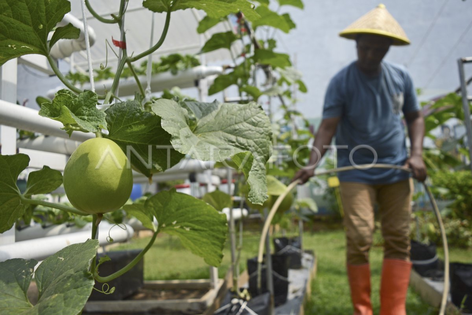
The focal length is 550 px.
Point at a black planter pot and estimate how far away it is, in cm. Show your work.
Position in the image: (123, 280)
Edges: (101, 300), (140, 249)
Apparent size = sqrt((140 - 101)**2 + (300 - 249)**2) = 64 px
Actual size ~ 30.2 cm
Depth = focal length * actual size / apparent size = 550 * 30.2 / 64 = 259.5 cm
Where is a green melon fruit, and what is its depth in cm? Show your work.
Position in the image: (97, 176)
Edges: (96, 212), (98, 138)
Apparent size = sqrt((98 - 96)**2 + (212 - 138)**2) = 74 px
Actual size ~ 16.5 cm
Depth = focal length * actual size / apparent size = 550 * 16.5 / 74 = 122.6 cm
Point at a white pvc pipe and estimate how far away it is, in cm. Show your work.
Position in the image: (158, 80)
Edges: (48, 95), (222, 72)
Apparent size = sqrt((222 - 48)**2 + (95 - 72)**2) = 176 px
Actual size ~ 82.9 cm
Depth = focal length * actual size / apparent size = 550 * 82.9 / 176 = 259.1 cm
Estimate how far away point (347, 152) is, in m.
2.64
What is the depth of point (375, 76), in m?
2.61
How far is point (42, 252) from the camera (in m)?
1.47
